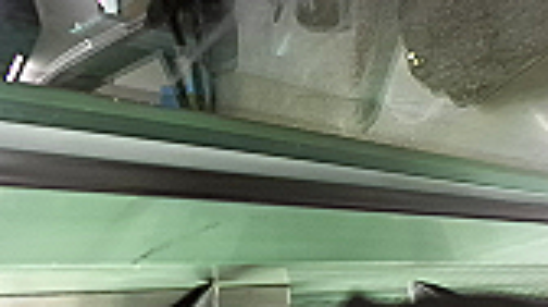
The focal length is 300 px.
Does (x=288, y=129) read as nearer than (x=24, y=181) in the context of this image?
No

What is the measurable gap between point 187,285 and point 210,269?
30 mm

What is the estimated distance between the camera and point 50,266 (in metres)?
0.10

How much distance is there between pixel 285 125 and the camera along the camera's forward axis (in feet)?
0.62

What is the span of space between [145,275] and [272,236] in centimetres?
5.7

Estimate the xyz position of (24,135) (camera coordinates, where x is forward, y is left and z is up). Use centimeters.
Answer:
(12.1, 10.2, 0.7)

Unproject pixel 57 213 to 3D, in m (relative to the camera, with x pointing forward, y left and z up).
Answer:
(0.110, 0.080, -0.023)

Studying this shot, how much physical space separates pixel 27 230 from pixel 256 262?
0.284 ft

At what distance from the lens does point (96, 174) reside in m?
0.12

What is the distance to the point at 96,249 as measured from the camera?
0.359 ft

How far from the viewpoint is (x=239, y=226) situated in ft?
0.43

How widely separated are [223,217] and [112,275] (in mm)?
50

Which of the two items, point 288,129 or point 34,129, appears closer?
point 34,129

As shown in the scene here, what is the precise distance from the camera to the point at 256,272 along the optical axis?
0.457 ft

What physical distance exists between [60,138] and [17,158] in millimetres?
16

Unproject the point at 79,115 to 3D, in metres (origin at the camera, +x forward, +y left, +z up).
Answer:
(0.134, 0.088, 0.017)

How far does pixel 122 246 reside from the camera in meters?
0.11

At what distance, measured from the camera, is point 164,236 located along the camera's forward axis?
0.12 metres

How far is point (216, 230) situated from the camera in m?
0.13

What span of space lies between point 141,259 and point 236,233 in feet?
0.13
